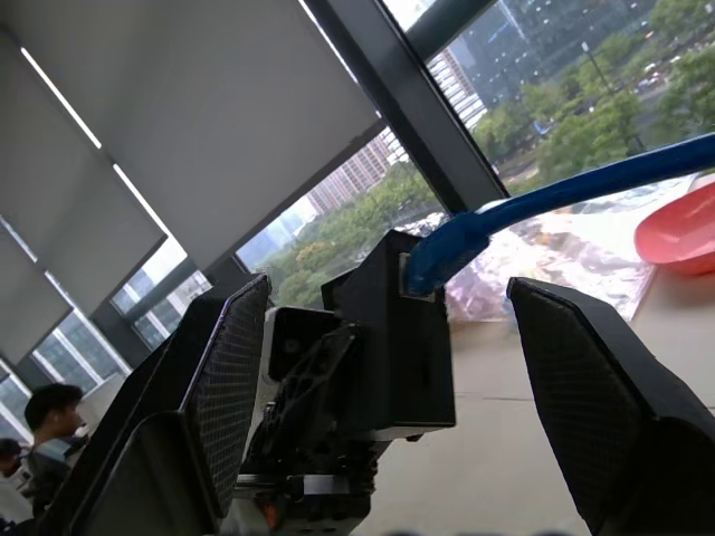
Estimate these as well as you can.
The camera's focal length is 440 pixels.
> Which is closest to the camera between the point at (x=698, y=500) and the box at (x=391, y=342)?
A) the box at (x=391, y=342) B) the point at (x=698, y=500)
B
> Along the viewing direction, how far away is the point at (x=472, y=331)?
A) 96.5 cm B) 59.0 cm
B
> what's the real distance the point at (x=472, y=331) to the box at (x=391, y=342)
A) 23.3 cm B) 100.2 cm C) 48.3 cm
C
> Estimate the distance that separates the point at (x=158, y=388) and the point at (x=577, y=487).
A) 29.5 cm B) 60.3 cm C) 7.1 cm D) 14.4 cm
C
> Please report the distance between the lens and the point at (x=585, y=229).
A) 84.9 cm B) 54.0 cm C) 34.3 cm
B
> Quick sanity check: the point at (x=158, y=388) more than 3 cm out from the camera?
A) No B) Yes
B
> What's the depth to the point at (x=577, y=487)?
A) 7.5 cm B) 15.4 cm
A
